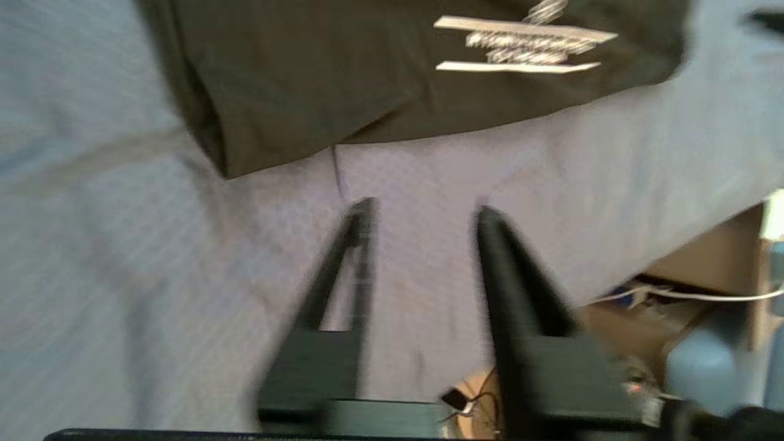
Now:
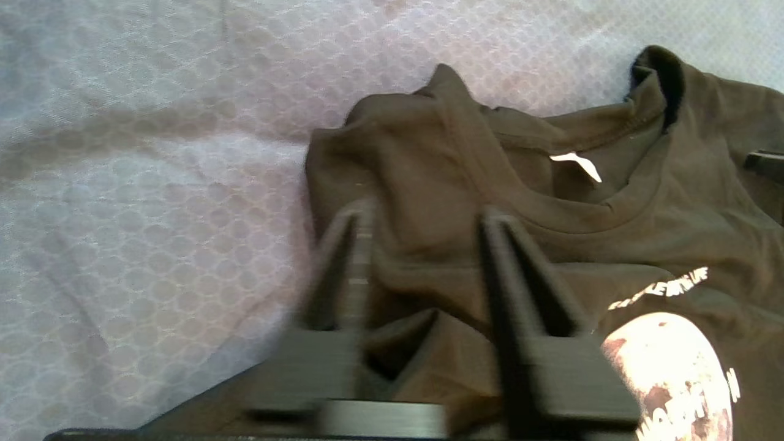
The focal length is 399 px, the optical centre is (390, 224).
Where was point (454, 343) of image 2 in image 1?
out of view
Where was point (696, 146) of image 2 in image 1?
out of view
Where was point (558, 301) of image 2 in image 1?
on the gripper
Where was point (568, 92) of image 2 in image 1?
out of view
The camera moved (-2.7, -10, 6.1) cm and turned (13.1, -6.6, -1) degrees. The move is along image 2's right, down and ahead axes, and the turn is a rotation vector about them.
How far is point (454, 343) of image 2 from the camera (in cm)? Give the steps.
Same point in image 1: out of view, so can't triangulate
Estimated depth ≈ 10.7 cm
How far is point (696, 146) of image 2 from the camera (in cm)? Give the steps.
Same point in image 1: out of view, so can't triangulate
Estimated depth ≈ 25.0 cm
